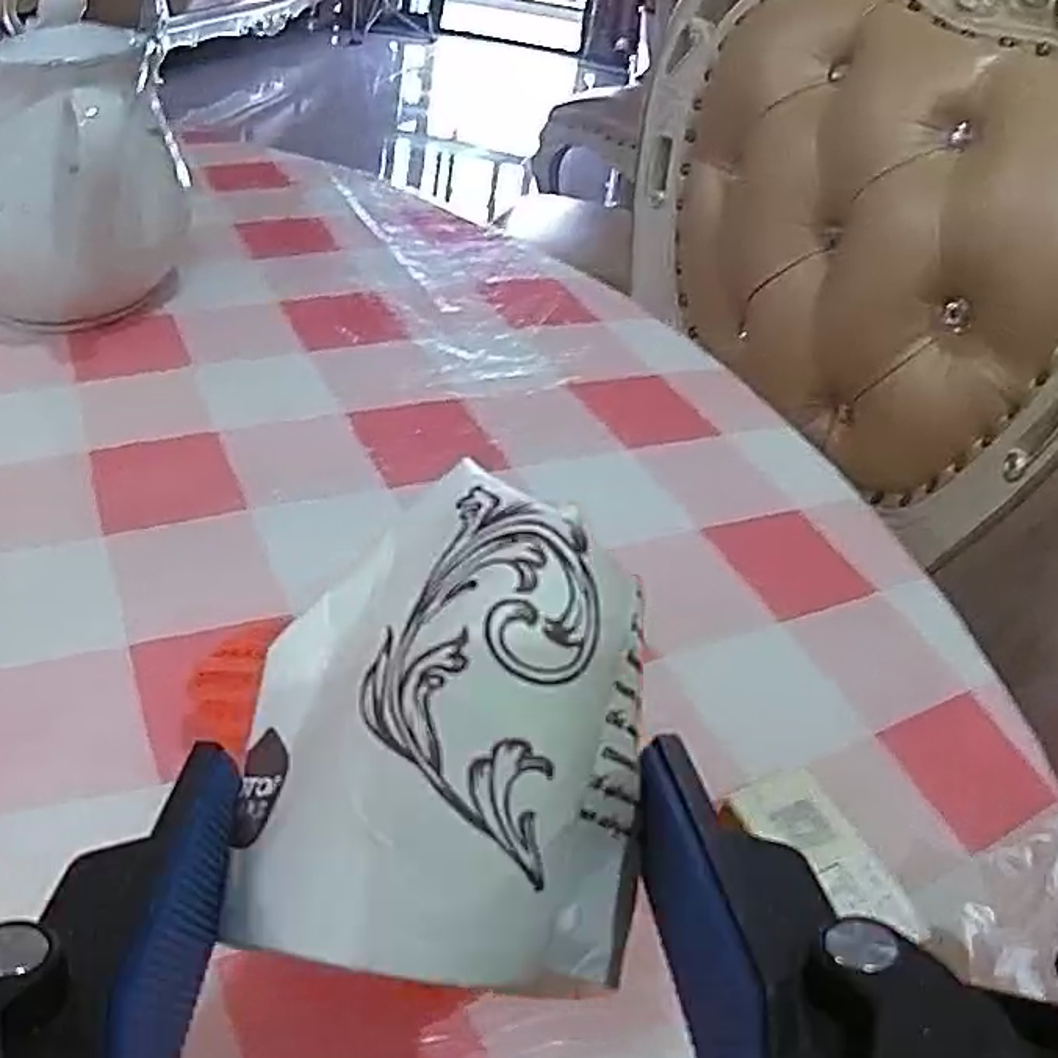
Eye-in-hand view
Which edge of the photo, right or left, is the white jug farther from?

right

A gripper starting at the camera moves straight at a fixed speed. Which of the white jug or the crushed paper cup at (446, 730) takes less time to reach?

the crushed paper cup

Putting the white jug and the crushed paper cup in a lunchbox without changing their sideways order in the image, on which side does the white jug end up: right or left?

left

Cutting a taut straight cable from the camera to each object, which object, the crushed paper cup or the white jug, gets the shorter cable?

the crushed paper cup

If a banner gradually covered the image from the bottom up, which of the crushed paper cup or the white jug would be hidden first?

the crushed paper cup

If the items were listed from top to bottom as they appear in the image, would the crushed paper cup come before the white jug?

no

